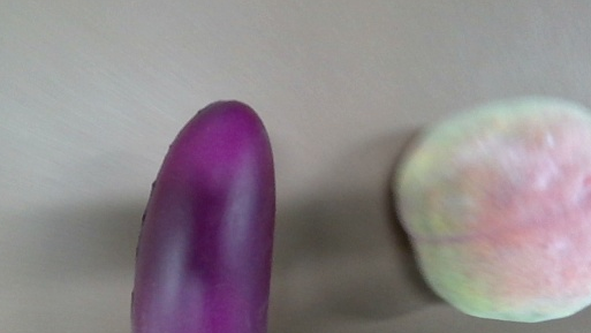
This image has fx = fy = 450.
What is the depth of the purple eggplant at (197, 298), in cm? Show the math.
Physical size ≈ 3.8 cm
Edges: (132, 294), (267, 303)
Apparent size = √((267 − 132)² + (303 − 294)²) = 135 px
Distance from the camera = focal length × physical size / apparent size = 450 × 3.8 / 135 = 12.7 cm
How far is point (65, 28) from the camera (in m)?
0.171
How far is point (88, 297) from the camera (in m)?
0.182
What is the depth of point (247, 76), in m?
0.181
